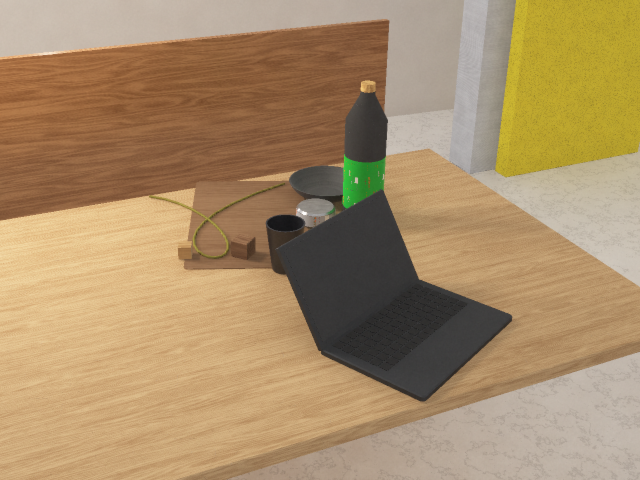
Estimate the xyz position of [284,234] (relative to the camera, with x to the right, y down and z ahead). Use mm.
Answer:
(-67, -10, 1618)

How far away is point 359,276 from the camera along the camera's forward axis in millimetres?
1533

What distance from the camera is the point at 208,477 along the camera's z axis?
1.202 m

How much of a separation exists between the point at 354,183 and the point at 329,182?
0.236m

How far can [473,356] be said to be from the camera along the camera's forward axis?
1.442 metres

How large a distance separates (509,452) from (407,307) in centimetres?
100.5

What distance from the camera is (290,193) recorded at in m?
2.002

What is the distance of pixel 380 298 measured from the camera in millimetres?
1561

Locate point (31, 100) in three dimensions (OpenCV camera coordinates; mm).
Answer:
(-683, -330, 2039)

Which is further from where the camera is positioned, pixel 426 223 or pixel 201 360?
pixel 426 223

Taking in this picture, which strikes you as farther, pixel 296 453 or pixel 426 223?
pixel 426 223

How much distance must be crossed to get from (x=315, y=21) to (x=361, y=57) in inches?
80.56

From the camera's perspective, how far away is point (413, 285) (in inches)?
63.97

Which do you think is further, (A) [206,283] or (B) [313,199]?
(B) [313,199]

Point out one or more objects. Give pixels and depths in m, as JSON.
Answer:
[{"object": "bottle", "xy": [364, 147], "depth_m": 1.765}, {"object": "bowl", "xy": [319, 183], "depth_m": 2.035}]

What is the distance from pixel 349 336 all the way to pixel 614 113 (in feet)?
10.200

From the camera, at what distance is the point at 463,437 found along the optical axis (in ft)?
7.940

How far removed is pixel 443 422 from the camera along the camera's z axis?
2.475m
